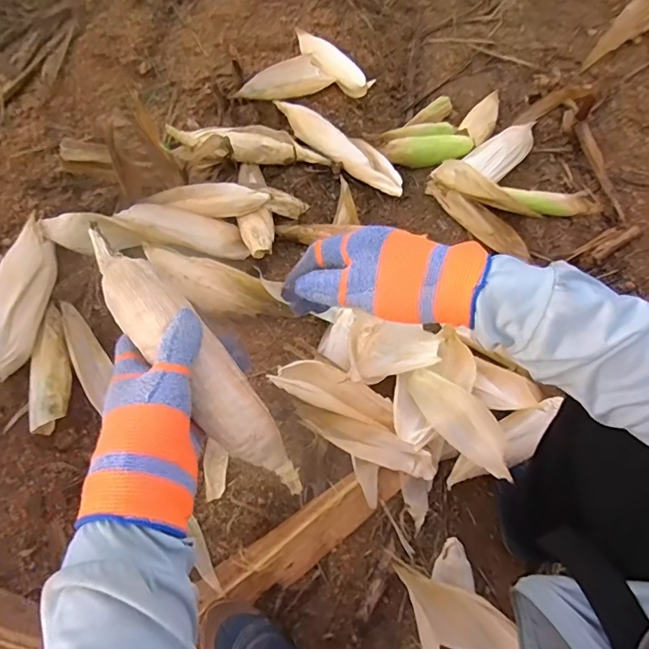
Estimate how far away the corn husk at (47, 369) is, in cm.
72.6
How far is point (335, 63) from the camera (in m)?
1.021
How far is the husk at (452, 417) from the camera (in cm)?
70.2
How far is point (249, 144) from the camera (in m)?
0.902
